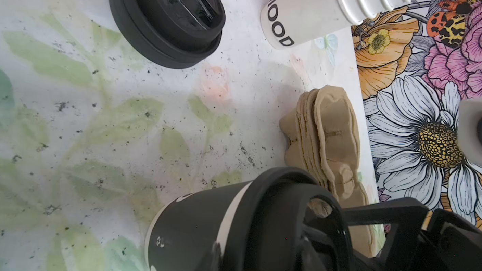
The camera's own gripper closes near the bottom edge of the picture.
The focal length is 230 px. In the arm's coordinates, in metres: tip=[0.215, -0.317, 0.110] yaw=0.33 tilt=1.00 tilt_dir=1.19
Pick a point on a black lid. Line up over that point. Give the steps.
Black lid: pixel (166, 4)
Spot straight below the gripper: (260, 257)
Offset right in the picture ≈ -0.019 m
Offset up in the picture ≈ 0.145 m
Picture right, in the arm's axes = (cos(yaw), sin(yaw)) = (cos(0.33), sin(0.33)) = (0.946, 0.324)
Picture up, in the arm's axes = (-sin(yaw), cos(yaw)) = (-0.324, 0.946)
Move = offset right · picture right + offset up · picture up = -0.019 · (0.946, 0.324) + 0.145 · (-0.324, 0.946) = (-0.065, 0.131) m
Goal = tip + move = (0.215, -0.317) + (-0.065, 0.131) = (0.150, -0.186) m
Distance to move = √((-0.065)² + 0.131²) = 0.146 m
Lined up already (within 0.02 m)? 0.146 ≥ 0.02, so no
